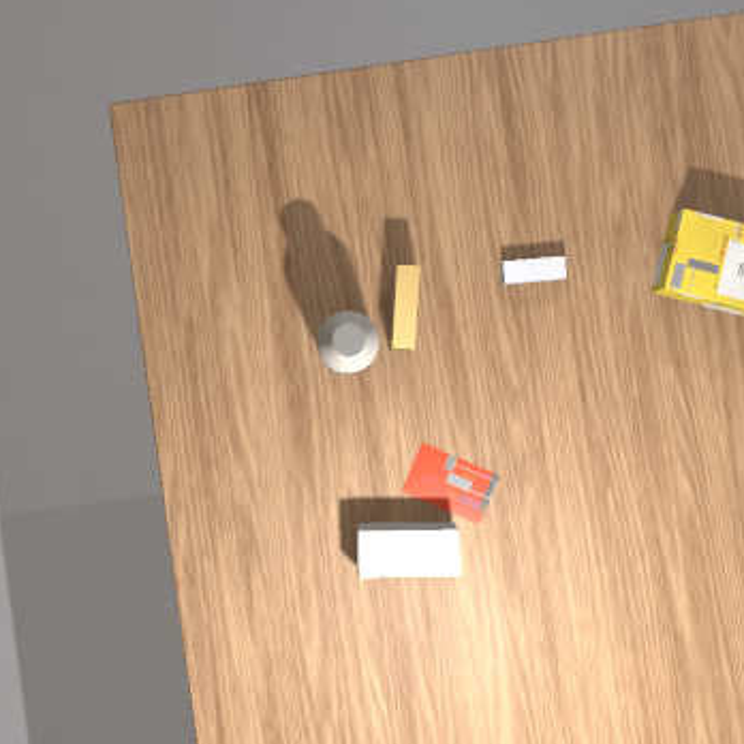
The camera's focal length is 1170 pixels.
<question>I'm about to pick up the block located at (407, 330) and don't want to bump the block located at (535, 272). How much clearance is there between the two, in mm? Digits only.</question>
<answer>87</answer>
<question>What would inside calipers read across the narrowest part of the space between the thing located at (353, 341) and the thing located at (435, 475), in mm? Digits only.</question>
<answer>96</answer>
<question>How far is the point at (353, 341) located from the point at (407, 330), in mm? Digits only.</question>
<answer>97</answer>
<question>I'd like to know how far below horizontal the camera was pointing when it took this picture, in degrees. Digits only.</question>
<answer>88</answer>
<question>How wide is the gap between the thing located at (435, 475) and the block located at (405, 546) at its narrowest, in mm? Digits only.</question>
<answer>8</answer>
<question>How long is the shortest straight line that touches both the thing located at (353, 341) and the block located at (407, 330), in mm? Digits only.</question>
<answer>14</answer>
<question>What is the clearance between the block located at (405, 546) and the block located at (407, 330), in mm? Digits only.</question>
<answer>174</answer>
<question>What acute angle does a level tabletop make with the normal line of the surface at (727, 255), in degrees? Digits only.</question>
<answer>90</answer>
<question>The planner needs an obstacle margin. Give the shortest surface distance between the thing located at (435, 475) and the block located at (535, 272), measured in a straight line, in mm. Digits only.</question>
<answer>180</answer>
